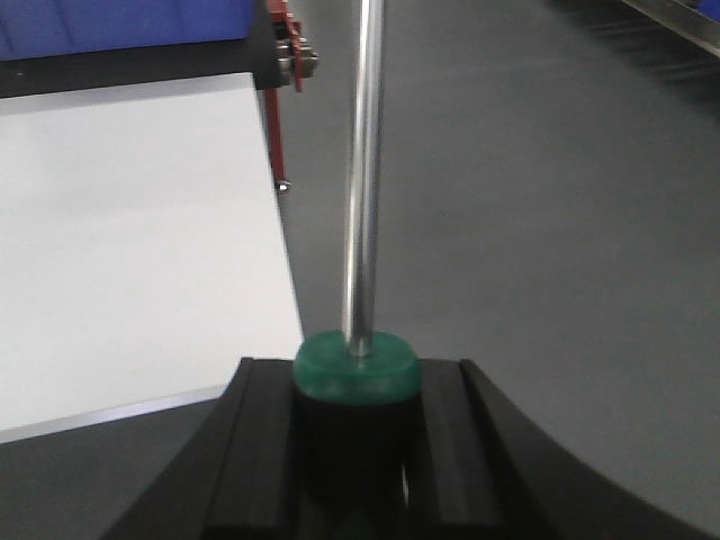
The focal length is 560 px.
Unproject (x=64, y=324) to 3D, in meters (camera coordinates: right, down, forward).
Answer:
(-0.317, 0.079, 0.606)

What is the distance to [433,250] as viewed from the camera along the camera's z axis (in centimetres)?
177.4

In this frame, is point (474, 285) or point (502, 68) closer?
point (474, 285)

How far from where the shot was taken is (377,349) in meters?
0.11

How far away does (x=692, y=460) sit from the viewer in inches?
50.18

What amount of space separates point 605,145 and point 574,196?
1.250ft

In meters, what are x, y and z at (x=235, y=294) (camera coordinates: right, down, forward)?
(-0.141, 0.049, 0.638)

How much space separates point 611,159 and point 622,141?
0.485ft

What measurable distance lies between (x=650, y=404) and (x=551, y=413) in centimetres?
24.7

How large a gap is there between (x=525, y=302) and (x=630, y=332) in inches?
11.11

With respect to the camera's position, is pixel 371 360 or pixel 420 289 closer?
pixel 371 360

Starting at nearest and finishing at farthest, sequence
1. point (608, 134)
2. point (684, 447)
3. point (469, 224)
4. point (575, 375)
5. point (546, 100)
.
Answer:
point (684, 447)
point (575, 375)
point (469, 224)
point (608, 134)
point (546, 100)

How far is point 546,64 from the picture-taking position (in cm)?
268.9

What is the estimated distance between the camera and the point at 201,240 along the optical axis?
2.315 feet

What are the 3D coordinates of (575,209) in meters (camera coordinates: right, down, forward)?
(0.740, -0.141, 1.914)

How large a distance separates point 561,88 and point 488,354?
1.55 m

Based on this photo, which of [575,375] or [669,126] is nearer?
[575,375]

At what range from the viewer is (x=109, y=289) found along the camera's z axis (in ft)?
2.11

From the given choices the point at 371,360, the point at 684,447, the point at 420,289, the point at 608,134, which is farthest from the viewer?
the point at 608,134

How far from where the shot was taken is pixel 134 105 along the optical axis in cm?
94.0

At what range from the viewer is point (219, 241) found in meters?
0.70

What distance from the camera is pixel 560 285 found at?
1664mm

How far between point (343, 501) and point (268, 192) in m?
0.67
